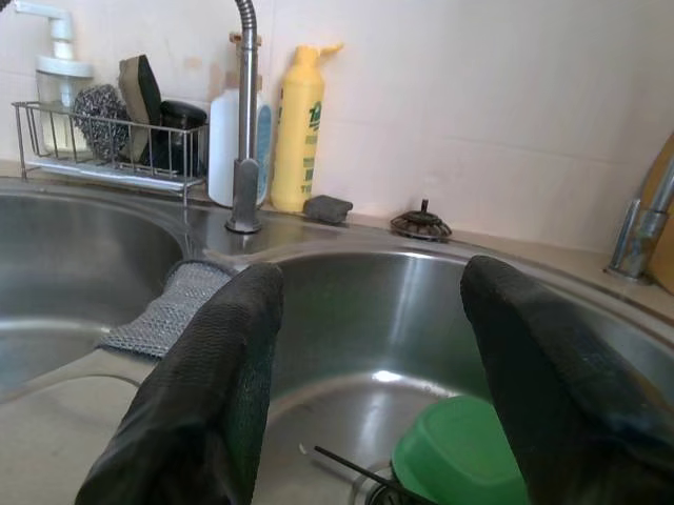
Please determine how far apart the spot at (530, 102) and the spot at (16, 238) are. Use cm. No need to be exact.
62

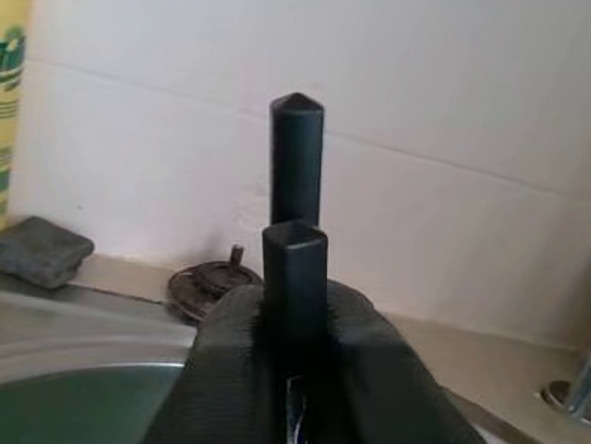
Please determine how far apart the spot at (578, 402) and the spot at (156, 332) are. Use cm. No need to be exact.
27

